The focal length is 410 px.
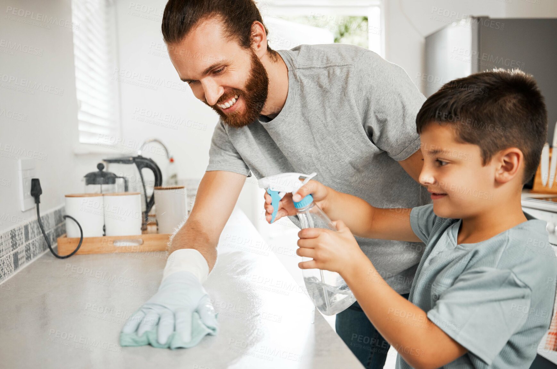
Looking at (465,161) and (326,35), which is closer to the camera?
(465,161)

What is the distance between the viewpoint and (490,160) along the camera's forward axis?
687 millimetres

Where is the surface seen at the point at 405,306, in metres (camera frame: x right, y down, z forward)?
(0.20, 0.20, 0.65)

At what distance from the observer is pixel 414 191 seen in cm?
114

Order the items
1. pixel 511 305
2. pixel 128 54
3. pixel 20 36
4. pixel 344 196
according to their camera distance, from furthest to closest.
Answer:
pixel 128 54 → pixel 20 36 → pixel 344 196 → pixel 511 305

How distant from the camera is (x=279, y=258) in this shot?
9.91 ft

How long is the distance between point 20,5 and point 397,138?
1.13 m

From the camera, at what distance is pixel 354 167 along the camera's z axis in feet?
3.57

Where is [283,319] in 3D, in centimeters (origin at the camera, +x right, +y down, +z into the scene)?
(1, 24, 73)

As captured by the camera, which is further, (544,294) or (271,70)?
(271,70)

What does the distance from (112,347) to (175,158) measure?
2335 millimetres

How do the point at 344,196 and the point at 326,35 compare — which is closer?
the point at 344,196

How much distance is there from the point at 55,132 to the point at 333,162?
1.04 meters

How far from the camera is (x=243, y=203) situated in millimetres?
2984

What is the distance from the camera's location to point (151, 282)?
0.99 meters

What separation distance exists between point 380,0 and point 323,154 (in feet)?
8.34

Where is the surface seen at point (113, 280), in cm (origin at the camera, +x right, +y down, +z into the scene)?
(-41, 24, 102)

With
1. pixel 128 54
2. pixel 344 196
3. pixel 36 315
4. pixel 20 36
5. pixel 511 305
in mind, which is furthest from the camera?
pixel 128 54

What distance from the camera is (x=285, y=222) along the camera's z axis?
2.96 metres

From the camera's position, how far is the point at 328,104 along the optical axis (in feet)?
3.41

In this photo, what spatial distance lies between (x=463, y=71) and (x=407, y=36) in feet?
2.27

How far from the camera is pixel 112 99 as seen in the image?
280 cm

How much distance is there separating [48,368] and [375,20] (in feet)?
10.7
